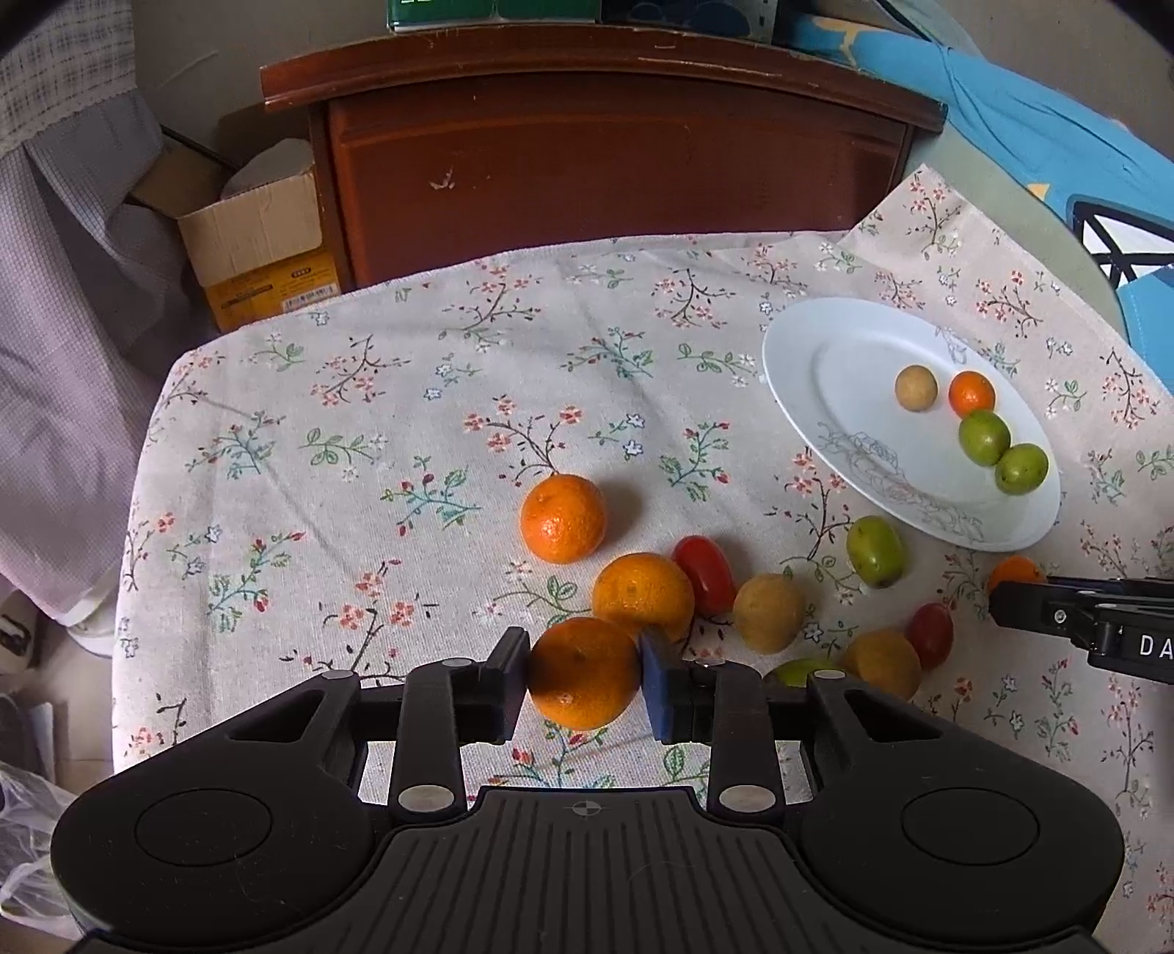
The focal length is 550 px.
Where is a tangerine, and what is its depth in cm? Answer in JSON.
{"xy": [585, 672], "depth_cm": 13.7}
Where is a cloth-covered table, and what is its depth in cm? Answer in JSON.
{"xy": [330, 410], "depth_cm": 25.9}
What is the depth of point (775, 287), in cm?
33.7
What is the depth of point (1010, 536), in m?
0.216
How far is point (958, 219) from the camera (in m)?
0.329
